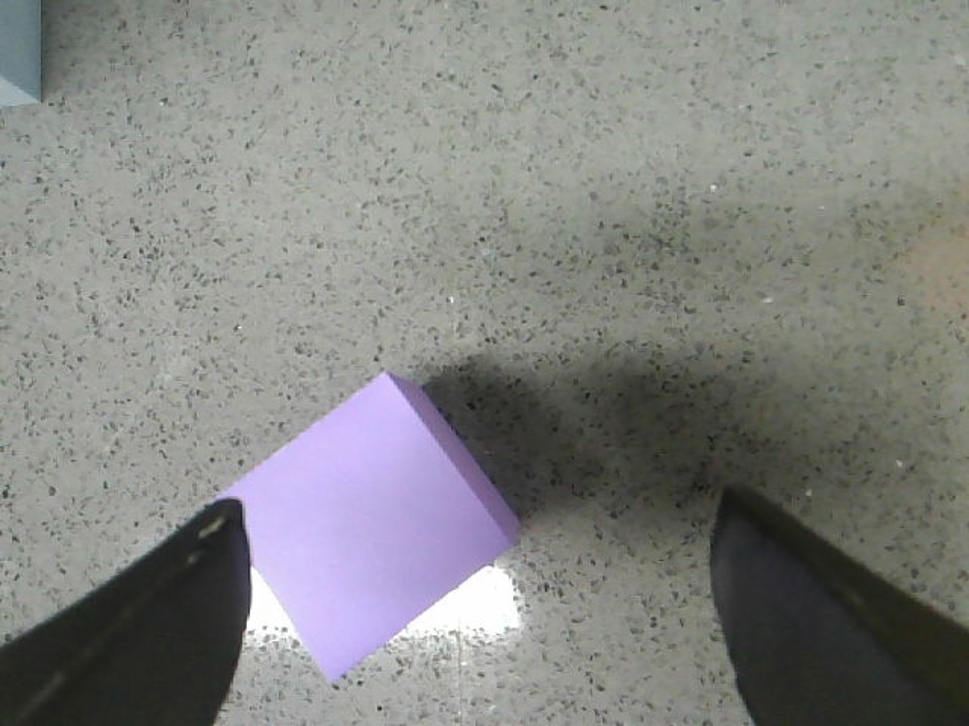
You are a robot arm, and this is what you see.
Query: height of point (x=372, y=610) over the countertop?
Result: 6.1 cm.
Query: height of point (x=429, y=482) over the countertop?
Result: 6.1 cm.
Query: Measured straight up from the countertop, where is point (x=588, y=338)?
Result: 0.0 cm.
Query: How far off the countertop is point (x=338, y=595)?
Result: 6.1 cm.
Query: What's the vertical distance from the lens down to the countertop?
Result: 26.3 cm.
